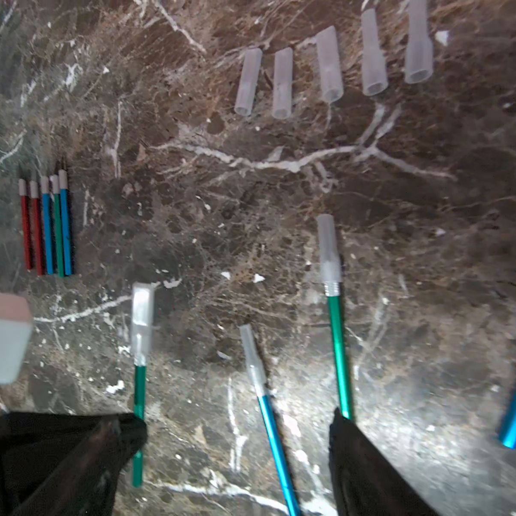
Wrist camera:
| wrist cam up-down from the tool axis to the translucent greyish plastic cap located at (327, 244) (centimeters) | up: 2 |
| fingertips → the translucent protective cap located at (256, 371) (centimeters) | 12 |
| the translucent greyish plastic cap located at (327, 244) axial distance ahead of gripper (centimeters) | 10 |
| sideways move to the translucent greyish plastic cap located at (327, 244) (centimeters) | right: 6 |
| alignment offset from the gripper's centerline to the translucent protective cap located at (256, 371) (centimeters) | right: 2 / down: 7 |
